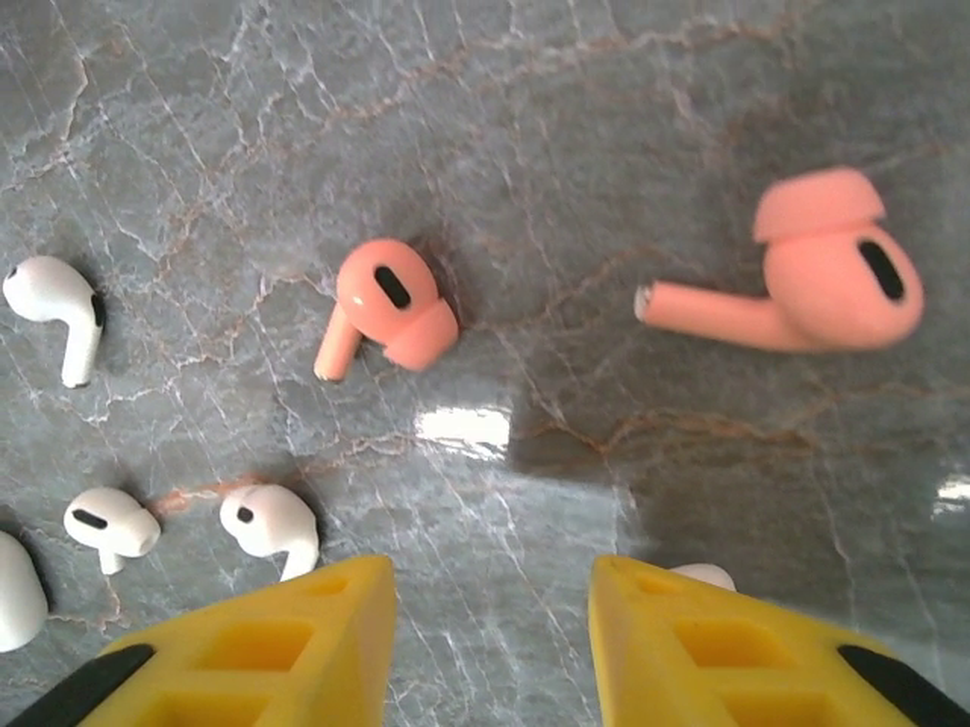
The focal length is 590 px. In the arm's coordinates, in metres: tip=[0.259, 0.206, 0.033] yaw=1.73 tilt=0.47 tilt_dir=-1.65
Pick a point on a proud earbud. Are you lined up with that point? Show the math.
Proud earbud: pixel (843, 287)
Going straight down, the gripper lands at: (537, 520)
Offset right in the picture ≈ 0.039 m
Offset up in the picture ≈ 0.050 m
Picture right, in the arm's axes = (cos(yaw), sin(yaw)) = (cos(1.73), sin(1.73)) = (-0.159, 0.987)
Picture up, in the arm's axes = (-sin(yaw), cos(yaw)) = (-0.987, -0.159)
Move = offset right × picture right + offset up × picture up = 0.039 × (-0.159, 0.987) + 0.050 × (-0.987, -0.159) = (-0.056, 0.031) m
Target = tip + move = (0.259, 0.206) + (-0.056, 0.031) = (0.203, 0.237) m
Distance to move = √((-0.056)² + 0.031²) = 0.064 m
Lined up (within 0.02 m)? 0.064 ≥ 0.02, so no
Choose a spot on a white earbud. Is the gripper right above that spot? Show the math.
White earbud: pixel (46, 288)
Going straight down, the gripper lands at: (537, 520)
Offset right in the picture ≈ -0.114 m
Offset up in the picture ≈ 0.035 m
Picture right, in the arm's axes = (cos(yaw), sin(yaw)) = (cos(1.73), sin(1.73)) = (-0.159, 0.987)
Picture up, in the arm's axes = (-sin(yaw), cos(yaw)) = (-0.987, -0.159)
Move = offset right × picture right + offset up × picture up = -0.114 × (-0.159, 0.987) + 0.035 × (-0.987, -0.159) = (-0.016, -0.118) m
Target = tip + move = (0.259, 0.206) + (-0.016, -0.118) = (0.243, 0.088) m
Distance to move = √((-0.016)² + (-0.118)²) = 0.119 m
Lined up (within 0.02 m)? 0.119 ≥ 0.02, so no
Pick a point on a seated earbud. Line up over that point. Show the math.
Seated earbud: pixel (106, 521)
Going straight down, the gripper lands at: (537, 520)
Offset right in the picture ≈ -0.115 m
Offset up in the picture ≈ -0.027 m
Picture right, in the arm's axes = (cos(yaw), sin(yaw)) = (cos(1.73), sin(1.73)) = (-0.159, 0.987)
Picture up, in the arm's axes = (-sin(yaw), cos(yaw)) = (-0.987, -0.159)
Move = offset right × picture right + offset up × picture up = -0.115 × (-0.159, 0.987) + (-0.027) × (-0.987, -0.159) = (0.045, -0.109) m
Target = tip + move = (0.259, 0.206) + (0.045, -0.109) = (0.304, 0.097) m
Distance to move = √(0.045² + (-0.109)²) = 0.118 m
Already lined up (within 0.02 m)? 0.118 ≥ 0.02, so no
